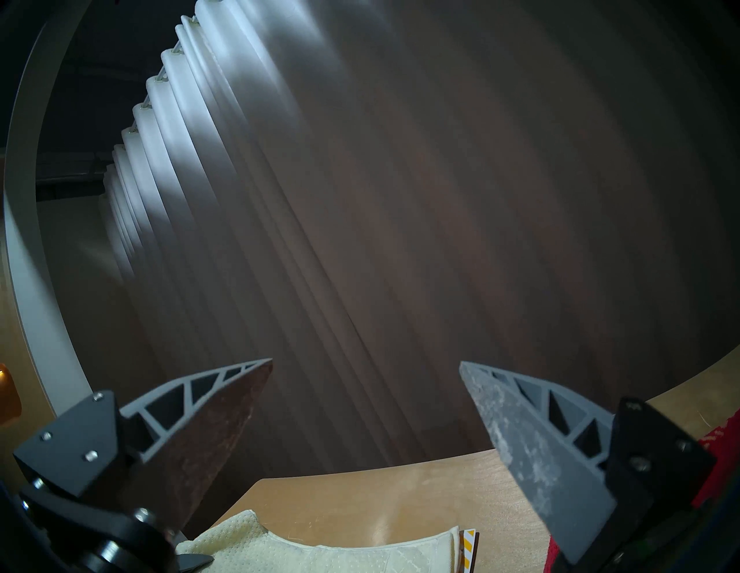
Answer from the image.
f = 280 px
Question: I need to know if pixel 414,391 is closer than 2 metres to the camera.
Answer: yes

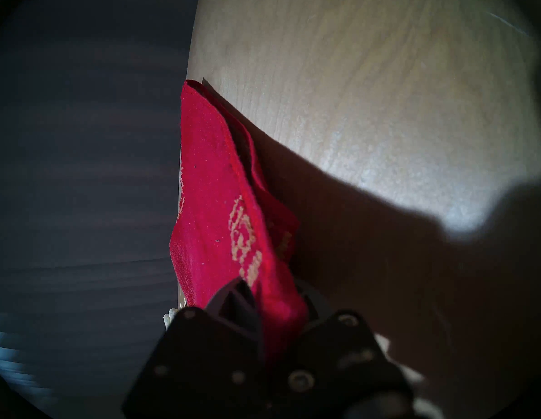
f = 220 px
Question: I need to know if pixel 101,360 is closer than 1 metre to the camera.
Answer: no

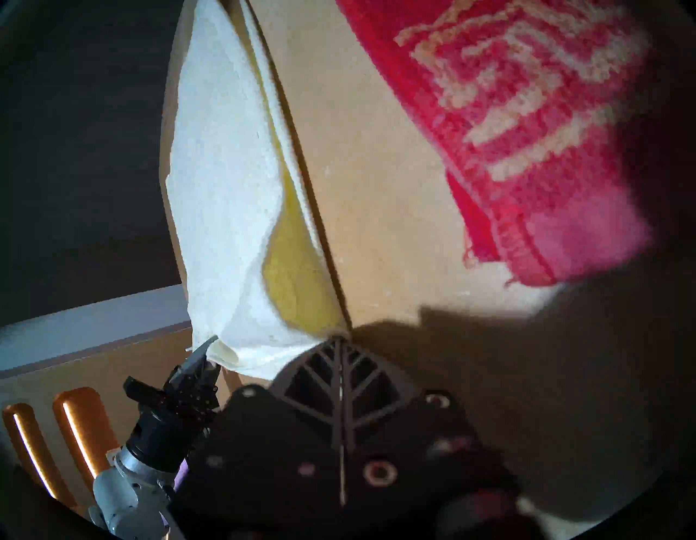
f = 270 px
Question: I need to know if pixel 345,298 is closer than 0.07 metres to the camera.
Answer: no

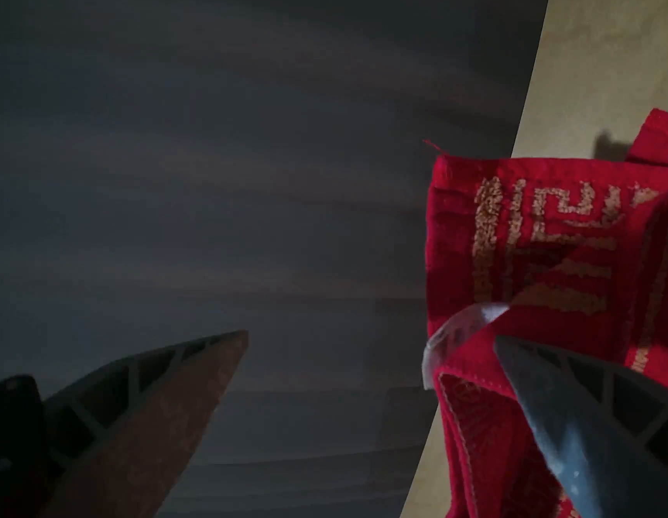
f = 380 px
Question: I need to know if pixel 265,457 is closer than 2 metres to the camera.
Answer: yes

